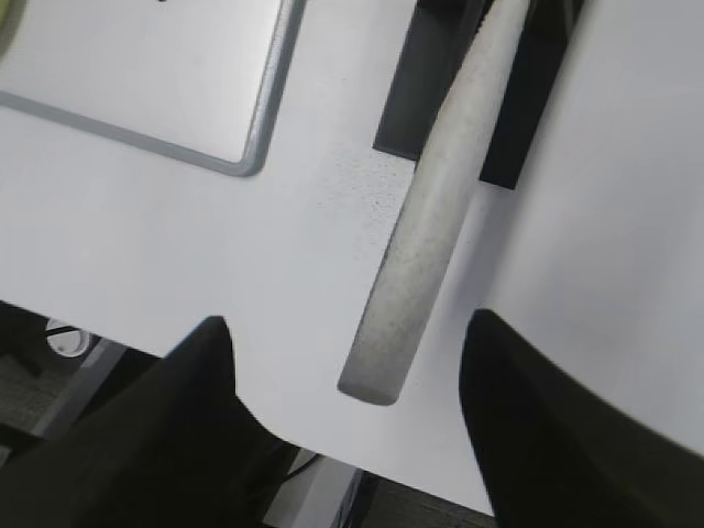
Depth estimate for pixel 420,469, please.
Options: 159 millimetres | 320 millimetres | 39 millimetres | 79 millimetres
320 millimetres
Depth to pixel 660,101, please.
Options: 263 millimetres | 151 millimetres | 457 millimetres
263 millimetres
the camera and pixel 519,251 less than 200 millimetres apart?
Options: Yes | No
No
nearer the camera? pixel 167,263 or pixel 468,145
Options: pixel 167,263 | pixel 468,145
pixel 468,145
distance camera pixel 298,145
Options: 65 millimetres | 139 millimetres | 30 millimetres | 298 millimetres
298 millimetres
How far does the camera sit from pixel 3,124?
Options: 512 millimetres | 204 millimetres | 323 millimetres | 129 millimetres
323 millimetres
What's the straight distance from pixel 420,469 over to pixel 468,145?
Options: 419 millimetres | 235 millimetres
235 millimetres
